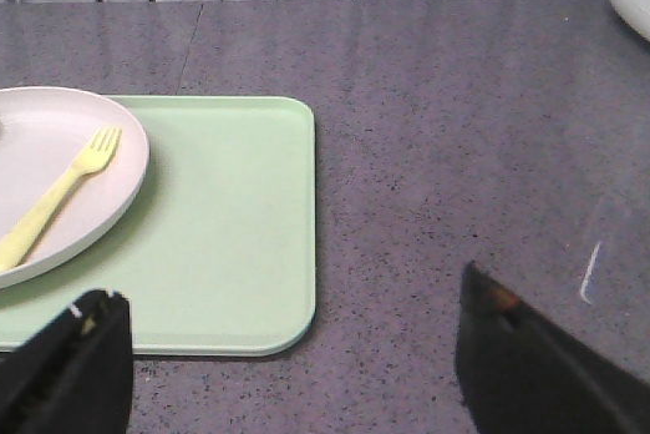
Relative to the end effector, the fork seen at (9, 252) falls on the left.
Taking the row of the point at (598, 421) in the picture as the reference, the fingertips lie above it.
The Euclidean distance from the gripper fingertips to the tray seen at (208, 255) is 29.9cm.
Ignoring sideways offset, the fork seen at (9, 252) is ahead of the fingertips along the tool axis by 26.2cm.
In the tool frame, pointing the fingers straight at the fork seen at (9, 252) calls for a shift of 18.3cm left and 13.0cm down.
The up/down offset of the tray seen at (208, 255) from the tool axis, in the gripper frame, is 13.2cm down.
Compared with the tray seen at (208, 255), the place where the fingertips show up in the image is lower.
